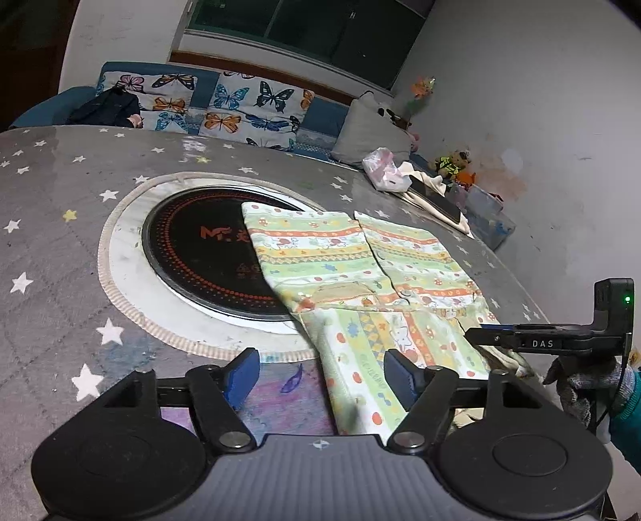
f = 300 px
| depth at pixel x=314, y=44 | 2.07 metres |
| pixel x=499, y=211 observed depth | 1.55 metres |
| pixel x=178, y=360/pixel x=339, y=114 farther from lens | pixel x=339, y=114 |
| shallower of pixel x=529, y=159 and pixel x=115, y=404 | pixel x=115, y=404 |
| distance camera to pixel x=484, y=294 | 0.45 metres |
